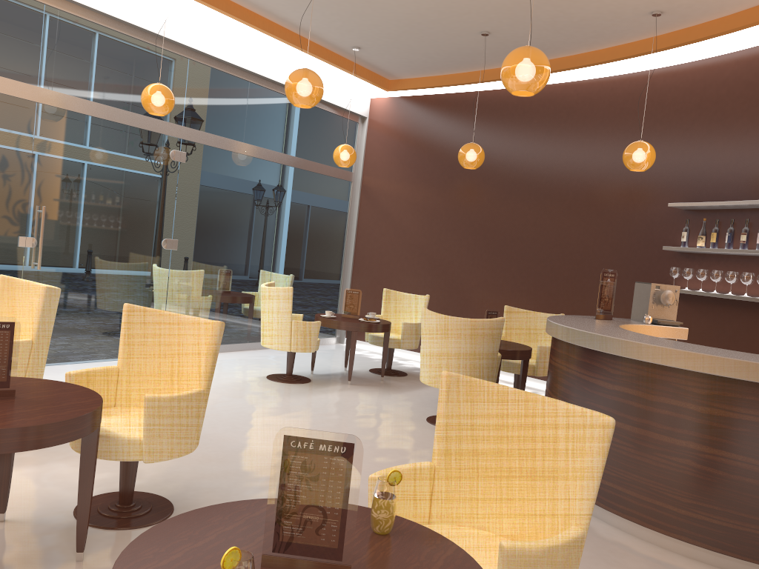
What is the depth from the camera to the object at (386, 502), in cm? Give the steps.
Opposite edges: (393, 470), (381, 534)
True span across the view ≈ 18.0 cm
Span in pixels = √((393 − 381)² + (534 − 470)²) = 65 px
Focal length ≈ 660 px
Depth = focal length × true span ÷ span in pixels = 660 × 18.0 ÷ 65 = 182.8 cm
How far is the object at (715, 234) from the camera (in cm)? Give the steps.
Opposite edges: (716, 220), (713, 249)
True span across the view ≈ 27.6 cm
Span in pixels = √((716 − 713)² + (249 − 220)²) = 29 px
Depth = focal length × true span ÷ span in pixels = 660 × 27.6 ÷ 29 = 628.1 cm
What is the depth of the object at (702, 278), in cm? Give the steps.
Opposite edges: (702, 268), (702, 290)
True span across the view ≈ 21.9 cm
Span in pixels = 290 − 268 = 22 px
Depth = focal length × true span ÷ span in pixels = 660 × 21.9 ÷ 22 = 657.0 cm
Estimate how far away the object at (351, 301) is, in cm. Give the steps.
Opposite edges: (354, 289), (351, 315)
True span across the view ≈ 30.7 cm
Span in pixels = √((354 − 351)² + (315 − 289)²) = 26 px
Depth = focal length × true span ÷ span in pixels = 660 × 30.7 ÷ 26 = 779.3 cm
